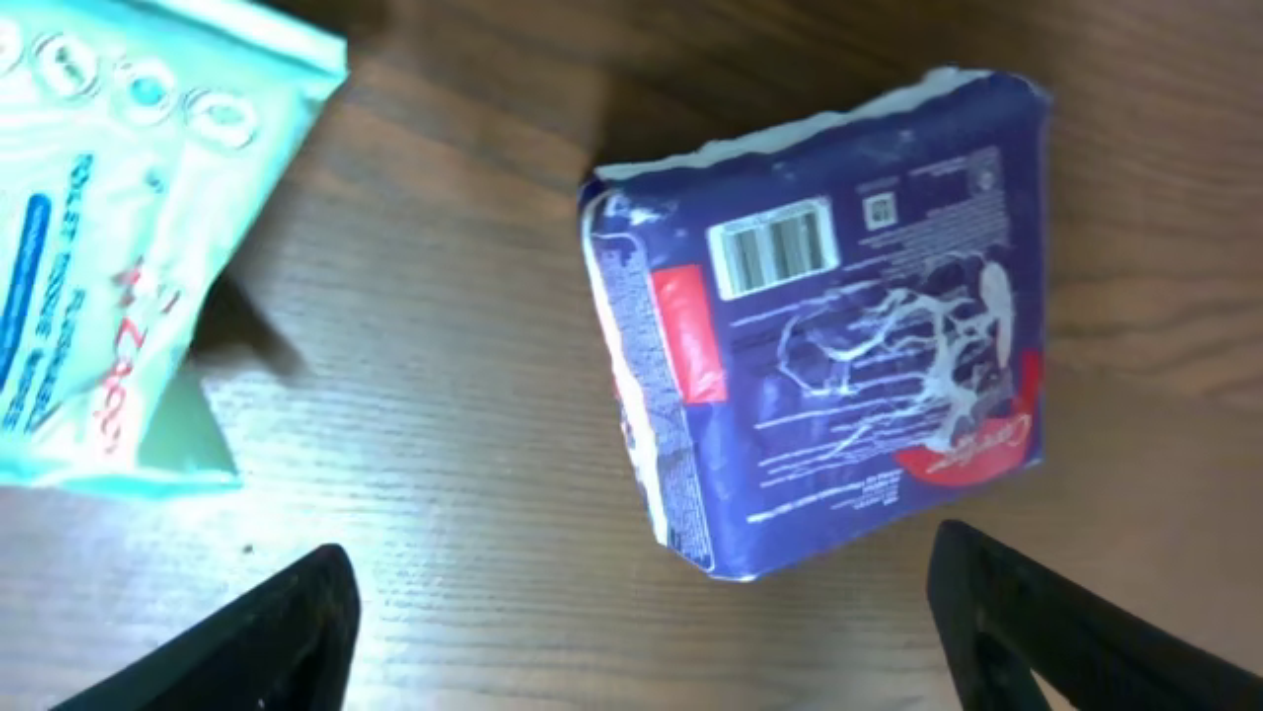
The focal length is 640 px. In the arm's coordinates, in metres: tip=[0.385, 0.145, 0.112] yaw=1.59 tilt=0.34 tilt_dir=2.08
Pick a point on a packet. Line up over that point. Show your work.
Packet: pixel (164, 91)
Where the gripper would land: (516, 365)
Error right in the image ~ -0.075 m
Error up in the image ~ 0.074 m
Image right, in the arm's axes = (cos(yaw), sin(yaw)) = (cos(1.59), sin(1.59)) = (-0.019, 1.000)
Image up, in the arm's axes = (-sin(yaw), cos(yaw)) = (-1.000, -0.019)
Move = error right * image right + error up * image up = -0.075 * (-0.019, 1.000) + 0.074 * (-1.000, -0.019) = (-0.073, -0.076) m
New position = tip + move = (0.385, 0.145) + (-0.073, -0.076) = (0.312, 0.069) m
Length of the move = sqrt((-0.073)**2 + (-0.076)**2) = 0.105 m
Lined up before moving (within 0.02 m)? 0.105 >= 0.02, so no
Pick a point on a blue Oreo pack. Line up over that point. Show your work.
Blue Oreo pack: pixel (892, 374)
Where the gripper would land: (516, 365)
Error right in the image ~ 0.098 m
Error up in the image ~ 0.006 m
Image right, in the arm's axes = (cos(yaw), sin(yaw)) = (cos(1.59), sin(1.59)) = (-0.019, 1.000)
Image up, in the arm's axes = (-sin(yaw), cos(yaw)) = (-1.000, -0.019)
Move = error right * image right + error up * image up = 0.098 * (-0.019, 1.000) + 0.006 * (-1.000, -0.019) = (-0.008, 0.098) m
New position = tip + move = (0.385, 0.145) + (-0.008, 0.098) = (0.377, 0.243) m
Length of the move = sqrt((-0.008)**2 + 0.098**2) = 0.098 m
Lined up before moving (within 0.02 m)? 0.098 >= 0.02, so no
